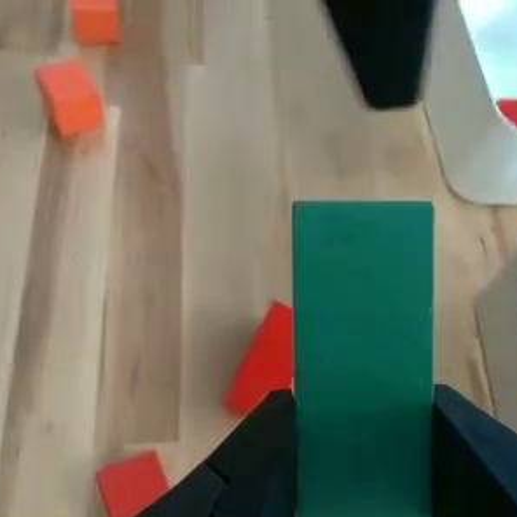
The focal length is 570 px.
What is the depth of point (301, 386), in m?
0.095
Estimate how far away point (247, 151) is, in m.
0.396
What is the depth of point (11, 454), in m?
0.283
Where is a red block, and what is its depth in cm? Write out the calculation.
Location: (130, 479)
Edges: (102, 500), (164, 478)
Size in pixels = √((164 − 102)² + (500 − 478)²) = 66 px
True size ≈ 3.1 cm
Distance from the camera = focal length × true size ÷ size in pixels = 570 × 3.1 ÷ 66 = 26.8 cm
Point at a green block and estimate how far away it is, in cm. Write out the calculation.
Location: (364, 247)
Edges: (297, 406), (432, 406)
Size in pixels = 432 − 297 = 135 px
True size ≈ 2.3 cm
Distance from the camera = focal length × true size ÷ size in pixels = 570 × 2.3 ÷ 135 = 9.7 cm
